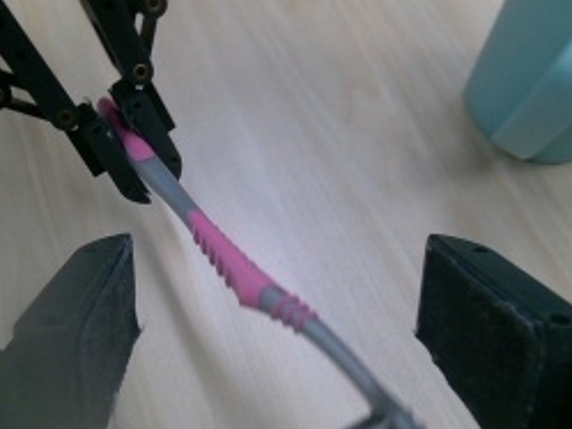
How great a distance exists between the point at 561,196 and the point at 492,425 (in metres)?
0.195

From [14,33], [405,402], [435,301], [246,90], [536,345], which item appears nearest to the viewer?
[536,345]

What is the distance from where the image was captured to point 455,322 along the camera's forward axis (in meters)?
0.092

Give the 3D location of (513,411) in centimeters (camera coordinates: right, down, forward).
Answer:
(3.4, 3.0, 7.7)

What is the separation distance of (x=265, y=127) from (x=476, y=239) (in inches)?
4.39

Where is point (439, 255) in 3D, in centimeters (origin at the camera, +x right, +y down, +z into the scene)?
(2.9, 0.8, 9.8)

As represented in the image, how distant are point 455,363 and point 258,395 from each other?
0.119 meters

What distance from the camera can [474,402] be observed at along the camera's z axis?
3.45 inches

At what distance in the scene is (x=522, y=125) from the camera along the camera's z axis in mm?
192

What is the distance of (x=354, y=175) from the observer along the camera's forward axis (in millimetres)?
242

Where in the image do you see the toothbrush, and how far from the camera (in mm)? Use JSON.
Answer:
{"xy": [235, 264], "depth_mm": 139}

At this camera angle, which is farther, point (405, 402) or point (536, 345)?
point (405, 402)

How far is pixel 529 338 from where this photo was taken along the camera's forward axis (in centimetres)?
7.3

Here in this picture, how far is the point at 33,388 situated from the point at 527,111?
0.179 metres

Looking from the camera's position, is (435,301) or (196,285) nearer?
(435,301)

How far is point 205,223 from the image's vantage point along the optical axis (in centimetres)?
15.2

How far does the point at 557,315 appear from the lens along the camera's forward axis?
0.074m

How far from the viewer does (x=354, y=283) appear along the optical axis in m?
0.219
